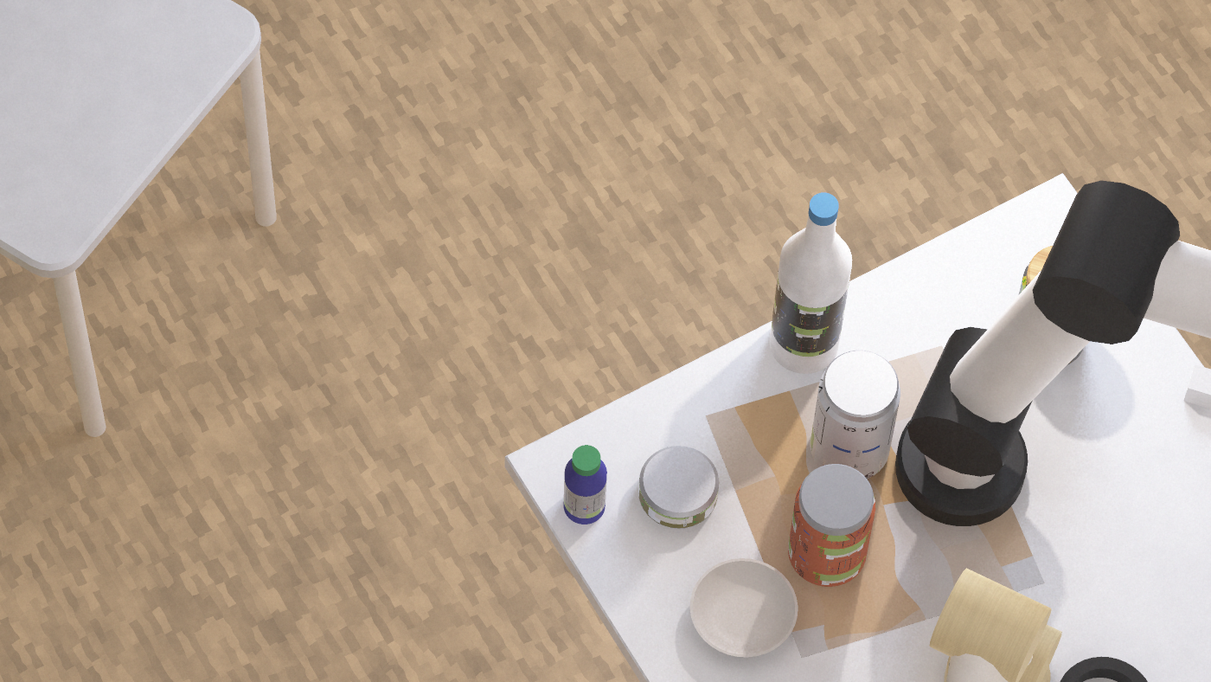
Input: What depth would a depth sensor at the camera report for the surface at x=813, y=485? No need to be exact. Spell it out.
Output: Four hundred five centimetres.
Input: What depth would a depth sensor at the camera report for the jar at x=855, y=412? No need to be exact. Spell it out.
Output: Four hundred seven centimetres.
Input: What depth would a depth sensor at the camera report for the bottle at x=811, y=292? No need to be exact. Spell it out.
Output: Four hundred ten centimetres.
Input: What depth would a depth sensor at the camera report for the bowl at x=743, y=608? No need to be exact. Spell it out.
Output: Four hundred thirteen centimetres.
Input: What depth would a depth sensor at the camera report for the surface at x=1113, y=227? No need to be exact. Spell it out.
Output: Three hundred sixty-nine centimetres.
